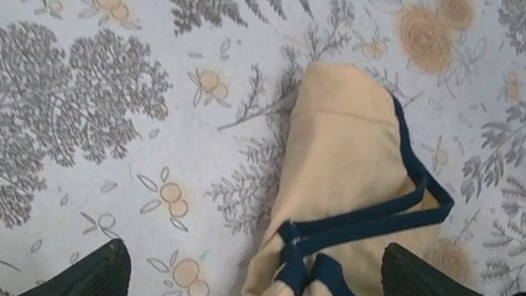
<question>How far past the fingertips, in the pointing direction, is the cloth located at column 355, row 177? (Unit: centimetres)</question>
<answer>8.6 cm</answer>
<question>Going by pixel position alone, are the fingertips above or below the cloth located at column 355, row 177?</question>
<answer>Below</answer>
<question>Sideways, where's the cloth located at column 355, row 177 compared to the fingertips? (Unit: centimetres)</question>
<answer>Right by 4.6 cm</answer>
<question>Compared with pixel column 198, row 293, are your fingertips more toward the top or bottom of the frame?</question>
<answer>Top</answer>
